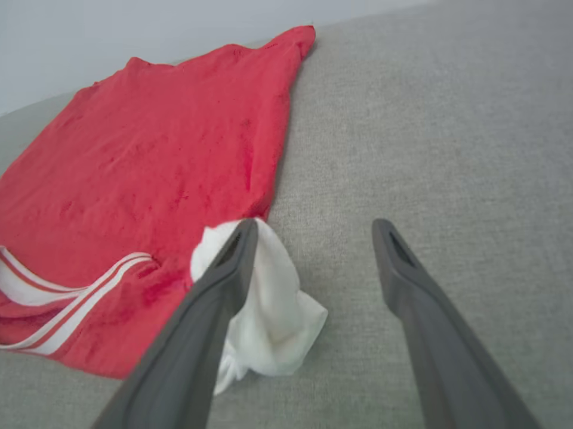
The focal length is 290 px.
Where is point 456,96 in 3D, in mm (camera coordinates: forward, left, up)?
(212, -131, 91)

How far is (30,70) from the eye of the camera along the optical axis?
704 millimetres

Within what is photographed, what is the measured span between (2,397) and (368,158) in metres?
0.288

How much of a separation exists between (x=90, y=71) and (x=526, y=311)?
2.875ft

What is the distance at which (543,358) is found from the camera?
0.119 metres

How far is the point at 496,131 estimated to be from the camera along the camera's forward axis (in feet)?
0.603

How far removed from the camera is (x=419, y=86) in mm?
230

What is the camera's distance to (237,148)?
0.242 meters

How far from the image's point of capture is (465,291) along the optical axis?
0.141 metres

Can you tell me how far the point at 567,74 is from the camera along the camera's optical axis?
0.645ft

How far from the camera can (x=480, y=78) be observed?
21.8 centimetres

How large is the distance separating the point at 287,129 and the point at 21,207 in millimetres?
263

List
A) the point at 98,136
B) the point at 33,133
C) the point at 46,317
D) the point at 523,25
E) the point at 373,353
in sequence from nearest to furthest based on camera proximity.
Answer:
the point at 373,353
the point at 46,317
the point at 523,25
the point at 98,136
the point at 33,133

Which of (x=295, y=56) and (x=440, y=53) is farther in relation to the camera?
(x=295, y=56)

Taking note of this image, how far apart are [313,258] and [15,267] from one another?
0.783ft

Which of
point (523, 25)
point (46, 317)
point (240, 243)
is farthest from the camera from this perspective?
point (523, 25)

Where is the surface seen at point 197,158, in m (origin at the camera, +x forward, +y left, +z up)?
(0.249, 0.073, 0.047)

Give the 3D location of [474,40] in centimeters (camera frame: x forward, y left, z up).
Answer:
(25.2, -17.6, 16.4)

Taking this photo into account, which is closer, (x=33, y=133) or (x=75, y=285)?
(x=75, y=285)

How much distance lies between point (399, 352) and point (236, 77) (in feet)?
1.019

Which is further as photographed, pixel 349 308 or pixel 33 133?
pixel 33 133

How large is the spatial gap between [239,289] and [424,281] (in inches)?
2.03

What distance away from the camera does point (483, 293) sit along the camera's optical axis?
0.138 m
